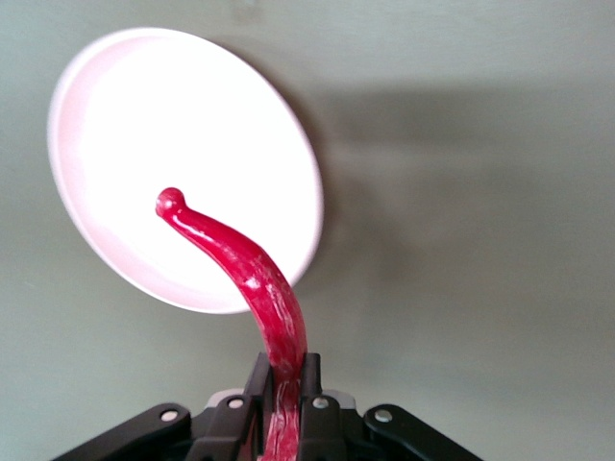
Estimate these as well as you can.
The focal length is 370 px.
the red chili pepper @ (251,279) vs the pink plate @ (114,115) nearer: red chili pepper
point (260,389) distance to camera (inches): 5.1
closer one (point (390,309), point (292,108)): point (292,108)
distance between the red chili pepper @ (251,279) and the pink plate @ (114,115) (inches): 7.5
point (123,118) camera depth (inches): 10.1
point (206,160) distance from lens (inches): 10.1
distance from point (123,118) to point (260,389) (inches): 8.5
